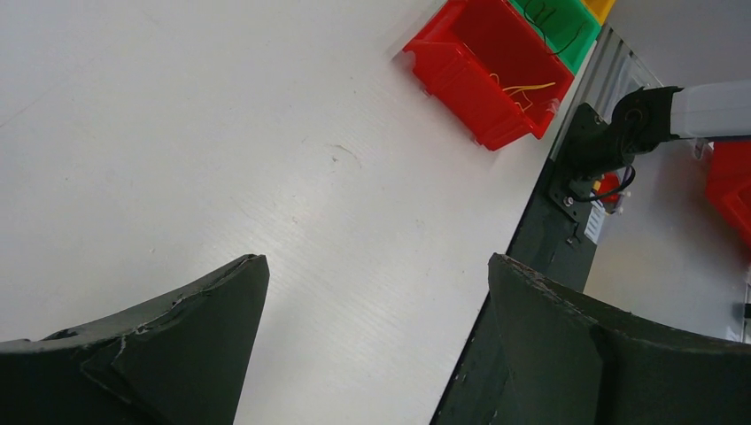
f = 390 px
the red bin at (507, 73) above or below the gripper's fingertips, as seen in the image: above
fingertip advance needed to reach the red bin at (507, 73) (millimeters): 390
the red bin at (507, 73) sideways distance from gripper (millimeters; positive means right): 167
